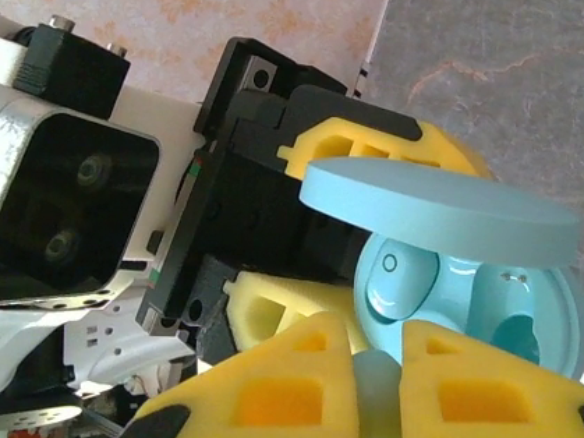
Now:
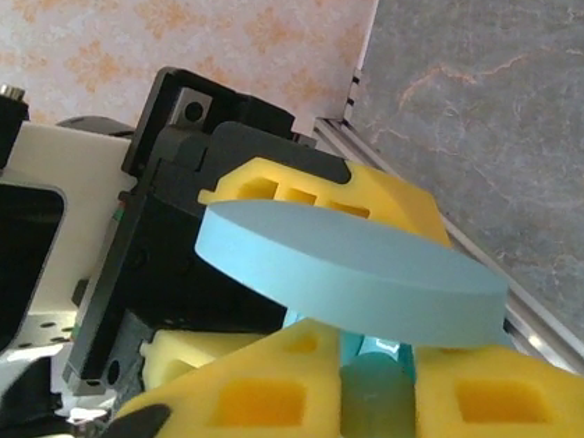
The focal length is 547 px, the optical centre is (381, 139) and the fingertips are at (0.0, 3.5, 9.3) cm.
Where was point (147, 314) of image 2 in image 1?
[225, 258]
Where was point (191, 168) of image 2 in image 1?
[270, 126]
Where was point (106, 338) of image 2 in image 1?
[187, 279]
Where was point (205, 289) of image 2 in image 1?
[267, 243]
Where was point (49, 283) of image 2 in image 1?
[141, 226]
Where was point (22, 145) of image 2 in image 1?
[121, 102]
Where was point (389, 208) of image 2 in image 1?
[458, 160]
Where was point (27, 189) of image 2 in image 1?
[135, 136]
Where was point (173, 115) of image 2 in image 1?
[243, 80]
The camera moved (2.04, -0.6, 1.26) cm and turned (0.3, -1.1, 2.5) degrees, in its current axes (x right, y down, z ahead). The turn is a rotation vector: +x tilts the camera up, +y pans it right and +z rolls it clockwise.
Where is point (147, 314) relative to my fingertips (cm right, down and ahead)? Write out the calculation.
Match in image 1: (225, 258)
Lens distortion: small
Without the rotation = (225, 258) rotated by (-0.3, 1.1, -2.5) degrees = (241, 267)
Shift in x = 241 - 147 = 94 px
Pixels from centre = 241 - 381 = -140 px
Depth = (focal length * move right - pixels from centre * move ahead) / shift = (547 * 2.04 - (-140) * 1.26) / 94 = (1115.88 - (-176.4)) / 94 = 1292.28 / 94 = 13.7 cm
Right of the camera = (x - centre x) * depth / focal length = (147 - 381) * 13.7 / 547 = -5.9 cm
Down from the camera = (y - centre y) * depth / focal length = (314 - 139) * 13.7 / 547 = 4.4 cm
From the fingertips = (right, down, depth) - fingertips = (-5.9, 4.4, 13.7) - (0.0, 3.5, 9.3) = (-5.9, 0.9, 4.4) cm
Between the fingers? no
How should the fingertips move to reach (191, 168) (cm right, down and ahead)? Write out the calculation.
Match in image 1: (270, 126)
Lens distortion: small
Without the rotation = (270, 126) rotated by (-0.3, 1.1, -2.5) degrees = (281, 134)
Shift in x = 281 - 191 = 90 px
Pixels from centre = 281 - 381 = -100 px
Depth = (focal length * move right - pixels from centre * move ahead) / shift = (547 * 2.04 - (-100) * 1.26) / 90 = (1115.88 - (-126)) / 90 = 1241.88 / 90 = 13.8 cm
Right of the camera = (x - centre x) * depth / focal length = (191 - 381) * 13.8 / 547 = -4.8 cm
Down from the camera = (y - centre y) * depth / focal length = (168 - 139) * 13.8 / 547 = 0.7 cm
From the fingertips = (right, down, depth) - fingertips = (-4.8, 0.7, 13.8) - (0.0, 3.5, 9.3) = (-4.8, -2.8, 4.5) cm
Between the fingers? no
